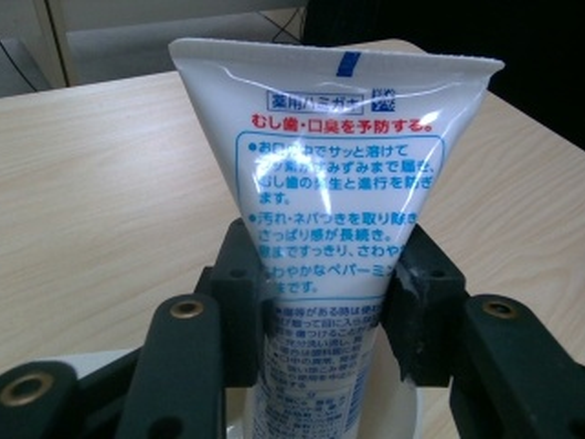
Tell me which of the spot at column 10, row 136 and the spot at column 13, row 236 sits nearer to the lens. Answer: spot at column 13, row 236
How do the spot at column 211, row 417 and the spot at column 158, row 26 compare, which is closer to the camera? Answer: spot at column 211, row 417
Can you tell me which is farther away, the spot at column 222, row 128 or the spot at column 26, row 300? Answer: spot at column 26, row 300
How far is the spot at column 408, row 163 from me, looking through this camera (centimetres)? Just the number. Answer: 8.0
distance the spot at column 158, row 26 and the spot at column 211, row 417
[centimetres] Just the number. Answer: 184.9
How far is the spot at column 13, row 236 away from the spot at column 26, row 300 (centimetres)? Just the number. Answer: 4.9
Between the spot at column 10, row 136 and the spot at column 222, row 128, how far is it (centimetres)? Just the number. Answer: 29.6
